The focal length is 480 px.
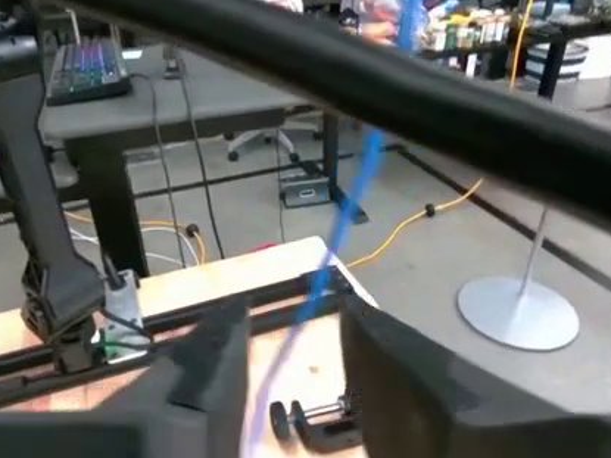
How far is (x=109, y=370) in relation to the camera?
565 mm

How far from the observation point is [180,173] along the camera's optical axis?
2816 millimetres

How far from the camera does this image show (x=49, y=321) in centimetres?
49.7

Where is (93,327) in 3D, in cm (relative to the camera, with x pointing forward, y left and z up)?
(56.8, 26.6, -12.4)

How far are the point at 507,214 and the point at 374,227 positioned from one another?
659mm

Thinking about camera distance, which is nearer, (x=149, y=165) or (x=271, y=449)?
(x=271, y=449)

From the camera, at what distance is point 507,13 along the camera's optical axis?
2.254m

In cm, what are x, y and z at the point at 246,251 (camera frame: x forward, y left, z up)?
(216.7, 27.5, -10.2)

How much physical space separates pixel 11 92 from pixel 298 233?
1.917 metres

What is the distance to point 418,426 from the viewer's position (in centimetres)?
6.9

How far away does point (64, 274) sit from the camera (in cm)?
49.2

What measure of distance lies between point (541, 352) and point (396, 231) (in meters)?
0.823

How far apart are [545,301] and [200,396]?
2013 mm

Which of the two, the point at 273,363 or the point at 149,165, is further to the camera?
the point at 149,165

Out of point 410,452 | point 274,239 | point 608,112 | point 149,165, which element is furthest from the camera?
point 608,112

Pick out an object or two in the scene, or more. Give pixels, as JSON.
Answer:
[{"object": "blue strand", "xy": [330, 254]}]

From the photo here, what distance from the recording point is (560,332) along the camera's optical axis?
1714mm

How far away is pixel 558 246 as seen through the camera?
2193 mm
